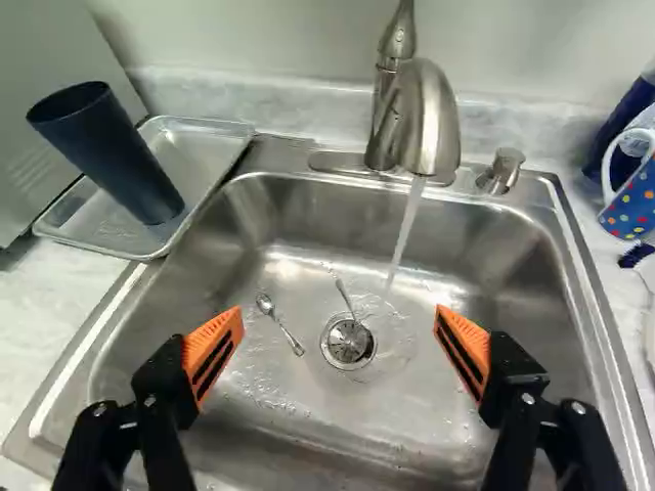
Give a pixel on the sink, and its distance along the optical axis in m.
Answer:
[308, 409], 0.422 m

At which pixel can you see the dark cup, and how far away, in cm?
[111, 153], 27.3 cm

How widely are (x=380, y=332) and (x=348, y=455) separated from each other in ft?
0.673

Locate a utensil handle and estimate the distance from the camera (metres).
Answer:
[344, 295], 0.533 metres

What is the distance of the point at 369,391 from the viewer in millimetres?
438

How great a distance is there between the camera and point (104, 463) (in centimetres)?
8.7

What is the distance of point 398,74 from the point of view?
0.250 meters

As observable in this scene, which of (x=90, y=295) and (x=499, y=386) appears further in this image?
(x=90, y=295)

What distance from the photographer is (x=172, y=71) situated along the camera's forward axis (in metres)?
0.459

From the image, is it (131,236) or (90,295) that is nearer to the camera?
(90,295)

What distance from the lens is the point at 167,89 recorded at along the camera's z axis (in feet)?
1.561

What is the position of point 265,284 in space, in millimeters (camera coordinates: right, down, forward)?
(-156, 64, 539)

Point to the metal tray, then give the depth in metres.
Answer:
(102, 241), 0.350 metres

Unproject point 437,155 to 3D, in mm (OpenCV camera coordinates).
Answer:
(73, -72, 175)

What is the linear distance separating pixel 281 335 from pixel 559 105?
624 mm

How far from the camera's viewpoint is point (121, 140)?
0.901 feet

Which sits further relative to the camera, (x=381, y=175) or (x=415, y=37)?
(x=381, y=175)

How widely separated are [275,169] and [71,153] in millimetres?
261

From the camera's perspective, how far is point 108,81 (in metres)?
0.403

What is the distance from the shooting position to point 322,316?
20.23 inches

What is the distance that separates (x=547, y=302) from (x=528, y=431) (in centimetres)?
32.4
